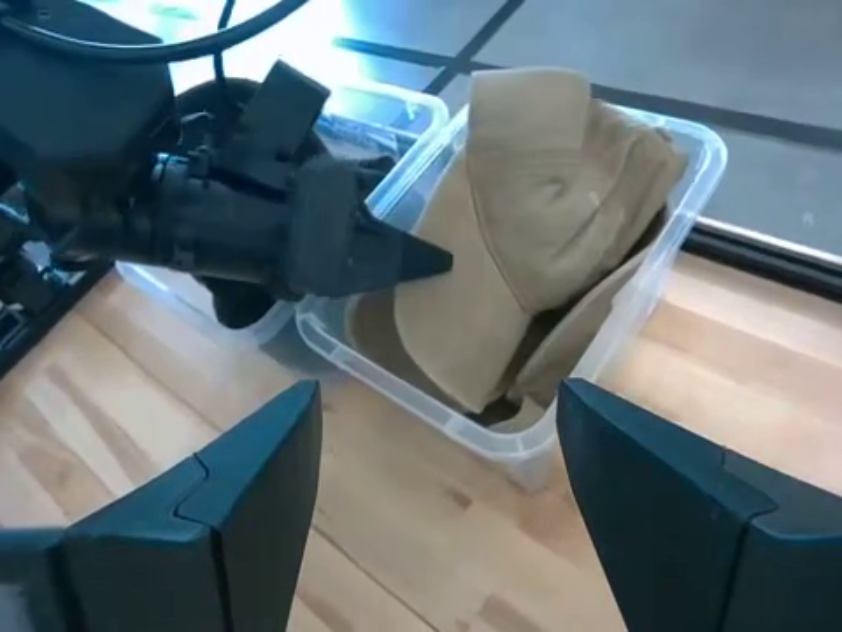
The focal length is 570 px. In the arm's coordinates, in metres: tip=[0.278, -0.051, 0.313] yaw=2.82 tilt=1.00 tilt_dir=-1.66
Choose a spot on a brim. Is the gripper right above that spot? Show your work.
Brim: pixel (463, 316)
Going straight down, the gripper lands at: (585, 620)
Gap right in the image ≈ -0.035 m
Gap up in the image ≈ 0.153 m
Image right, in the arm's axes = (cos(yaw), sin(yaw)) = (cos(2.82), sin(2.82)) = (-0.949, 0.316)
Image up, in the arm's axes = (-sin(yaw), cos(yaw)) = (-0.316, -0.949)
Move = gap right × image right + gap up × image up = -0.035 × (-0.949, 0.316) + 0.153 × (-0.316, -0.949) = (-0.015, -0.156) m
Target = tip + move = (0.278, -0.051) + (-0.015, -0.156) = (0.263, -0.207) m
Length of the move = √((-0.015)² + (-0.156)²) = 0.157 m
Lined up (within 0.02 m)? 0.157 ≥ 0.02, so no
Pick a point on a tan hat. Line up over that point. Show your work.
Tan hat: pixel (562, 176)
Going straight down, the gripper lands at: (585, 620)
Gap right in the image ≈ 0.037 m (measured parallel to the ground, though from here the point appears left of the landing spot)
Gap up in the image ≈ 0.202 m
Image right, in the arm's axes = (cos(yaw), sin(yaw)) = (cos(2.82), sin(2.82)) = (-0.949, 0.316)
Image up, in the arm's axes = (-sin(yaw), cos(yaw)) = (-0.316, -0.949)
Move = gap right × image right + gap up × image up = 0.037 × (-0.949, 0.316) + 0.202 × (-0.316, -0.949) = (-0.099, -0.180) m
Target = tip + move = (0.278, -0.051) + (-0.099, -0.180) = (0.179, -0.231) m
Length of the move = √((-0.099)² + (-0.180)²) = 0.205 m
Lined up already (within 0.02 m)? 0.205 ≥ 0.02, so no
